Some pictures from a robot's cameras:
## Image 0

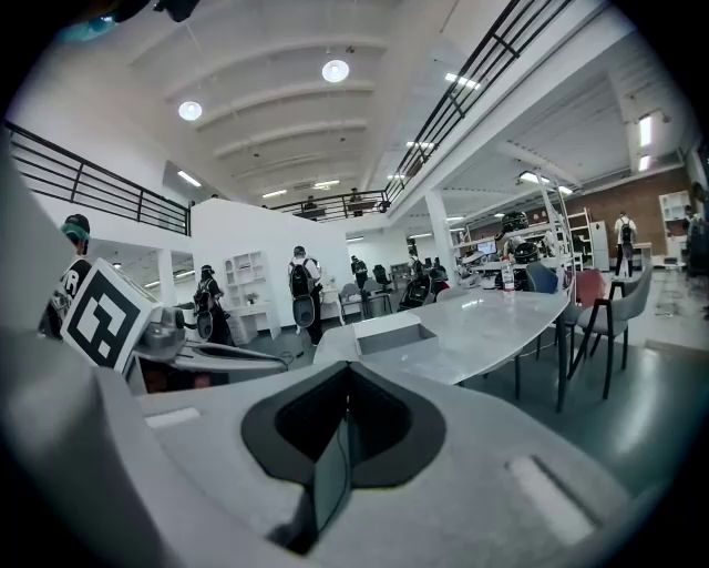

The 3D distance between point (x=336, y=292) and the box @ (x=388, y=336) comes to 2.9 m.
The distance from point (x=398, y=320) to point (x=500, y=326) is 0.4 m.
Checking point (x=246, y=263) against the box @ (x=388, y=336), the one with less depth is the box @ (x=388, y=336).
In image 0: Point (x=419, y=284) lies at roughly 1.7 m from the camera.
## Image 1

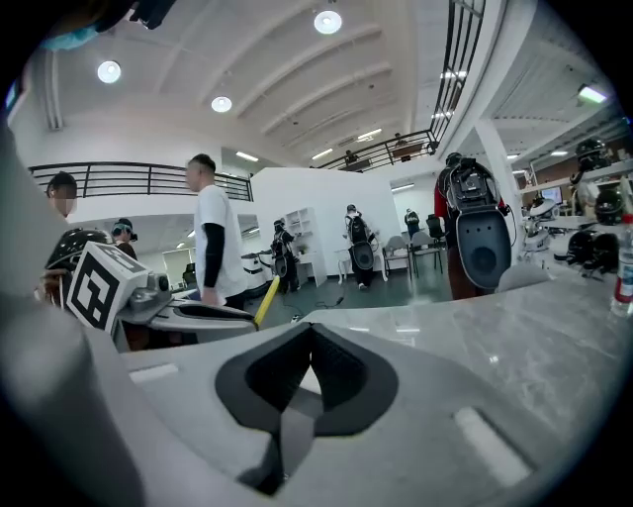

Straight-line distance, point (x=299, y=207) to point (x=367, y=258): 2.1 m.
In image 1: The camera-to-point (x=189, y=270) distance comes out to 2.8 m.
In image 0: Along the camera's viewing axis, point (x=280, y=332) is 3.5 m out.
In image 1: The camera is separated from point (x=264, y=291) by 3.6 m.
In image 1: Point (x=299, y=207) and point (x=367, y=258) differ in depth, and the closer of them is point (x=367, y=258).
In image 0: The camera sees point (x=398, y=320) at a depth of 0.6 m.
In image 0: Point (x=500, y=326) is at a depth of 0.5 m.
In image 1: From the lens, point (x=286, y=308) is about 2.5 m away.
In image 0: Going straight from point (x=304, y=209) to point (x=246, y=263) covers 2.5 m.
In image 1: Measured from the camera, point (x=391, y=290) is 2.2 m away.
